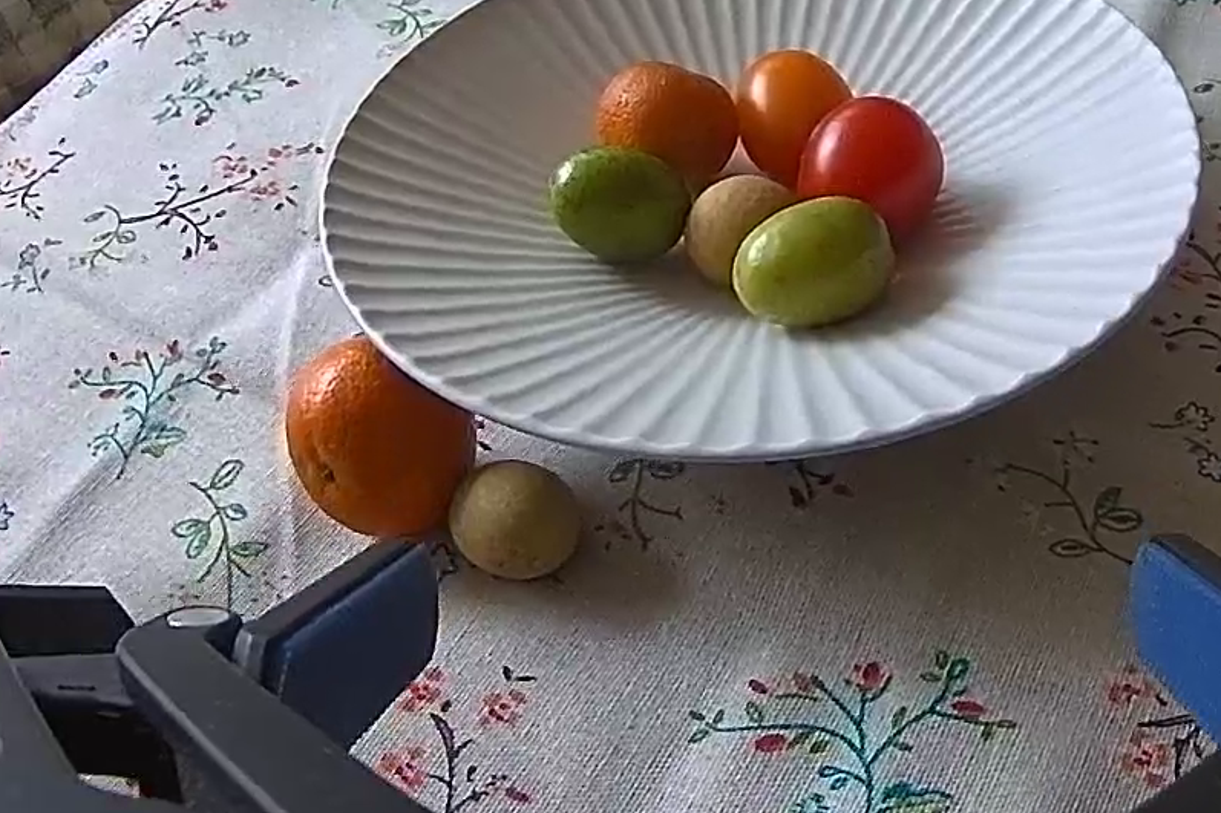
Between the beige round fruit at (515,516) and the orange at (379,447), the tinier object in reality is the beige round fruit.
Left/right direction to push the green fruit at (821,261) to the beige round fruit at (515,516): left.
Which way the green fruit at (821,261) moves to reach the white plate at (1060,117), left or right in the image: right.
Relative to the orange at (379,447), the green fruit at (821,261) is on the right in the image.
Vertical direction of the beige round fruit at (515,516) from the green fruit at (821,261) in the frame: down
Sliding the orange at (379,447) over to the white plate at (1060,117) would move it in the image in this vertical direction: up.
